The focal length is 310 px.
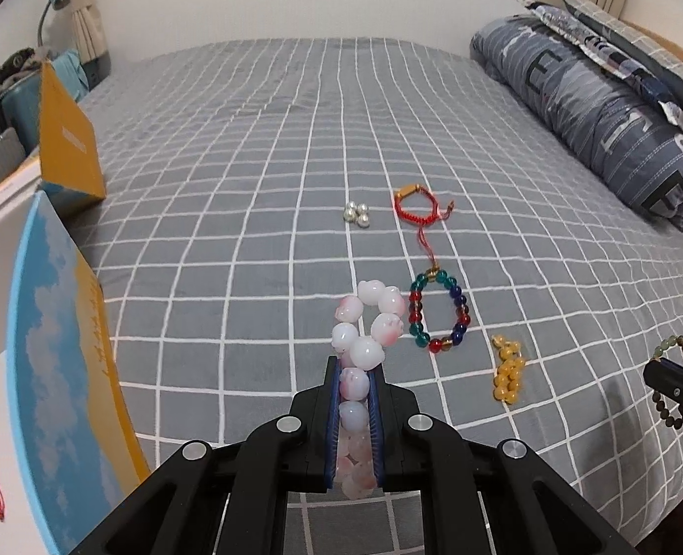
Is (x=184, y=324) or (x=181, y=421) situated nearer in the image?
(x=181, y=421)

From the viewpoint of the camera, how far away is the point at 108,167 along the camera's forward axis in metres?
0.374

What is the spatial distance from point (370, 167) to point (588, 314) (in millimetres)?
311

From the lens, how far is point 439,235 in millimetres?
288

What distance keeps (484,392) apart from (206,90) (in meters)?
0.815

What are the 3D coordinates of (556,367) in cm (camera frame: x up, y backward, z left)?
(-7.4, -20.2, -18.2)

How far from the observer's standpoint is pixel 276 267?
0.248m

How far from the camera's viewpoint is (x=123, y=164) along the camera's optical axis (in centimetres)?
37.6

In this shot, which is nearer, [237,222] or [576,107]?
[237,222]

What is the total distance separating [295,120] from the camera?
18.53 inches

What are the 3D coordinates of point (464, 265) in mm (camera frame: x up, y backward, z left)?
(12, -264, -113)

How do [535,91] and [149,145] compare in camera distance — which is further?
[535,91]

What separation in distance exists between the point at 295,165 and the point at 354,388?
1.042 feet

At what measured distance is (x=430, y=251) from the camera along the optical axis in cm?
27.0

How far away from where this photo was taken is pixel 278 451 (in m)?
0.063

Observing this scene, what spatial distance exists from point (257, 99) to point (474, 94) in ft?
1.905

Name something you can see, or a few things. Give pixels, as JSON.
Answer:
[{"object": "open box", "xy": [65, 366]}, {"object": "pink-and-white bead bracelet", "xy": [366, 326]}]

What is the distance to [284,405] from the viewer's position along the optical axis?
180 millimetres
